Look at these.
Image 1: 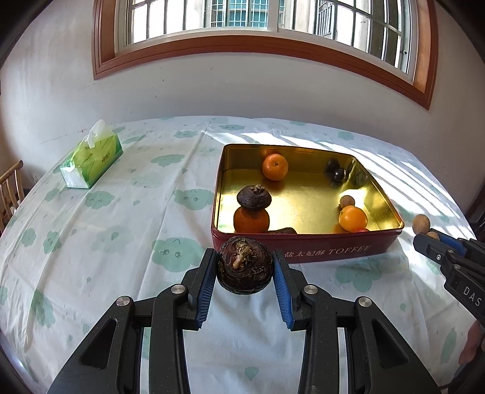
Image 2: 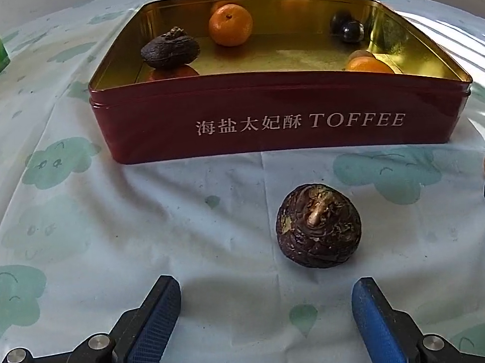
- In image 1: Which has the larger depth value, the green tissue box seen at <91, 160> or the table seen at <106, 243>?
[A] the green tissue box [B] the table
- A
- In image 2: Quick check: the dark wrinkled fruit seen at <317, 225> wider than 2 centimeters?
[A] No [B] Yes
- B
